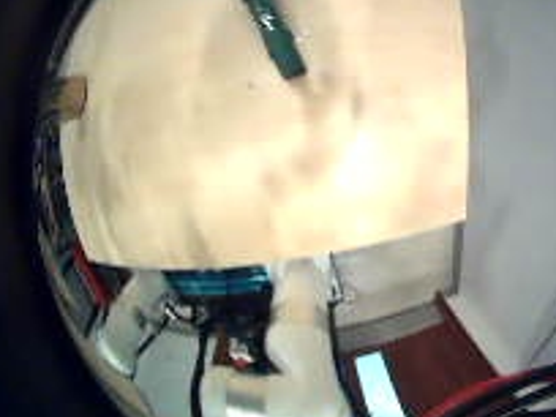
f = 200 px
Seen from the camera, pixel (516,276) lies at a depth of 0.475 m.
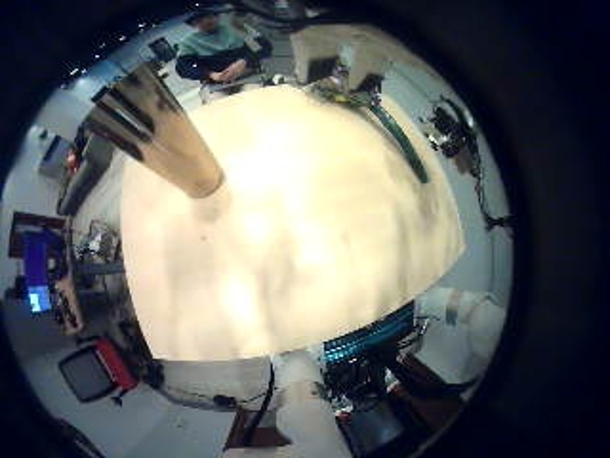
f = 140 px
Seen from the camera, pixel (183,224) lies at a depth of 0.314 m.
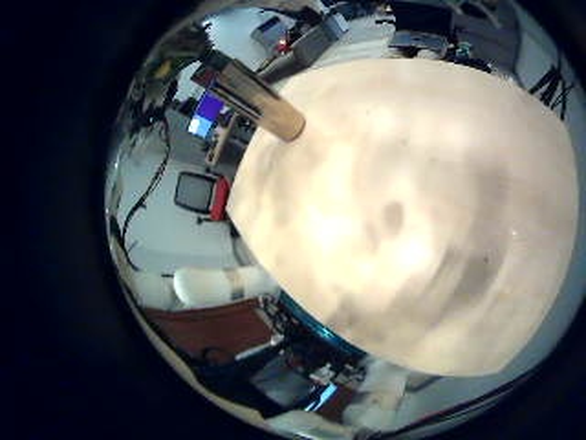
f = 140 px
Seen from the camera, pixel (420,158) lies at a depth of 0.237 m.
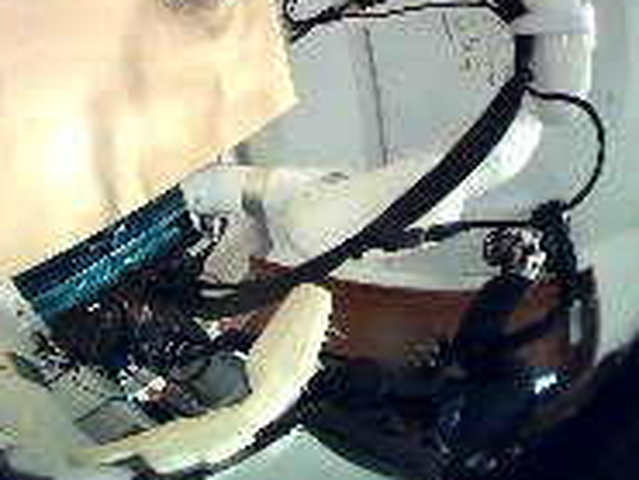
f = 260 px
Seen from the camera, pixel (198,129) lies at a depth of 0.393 m.
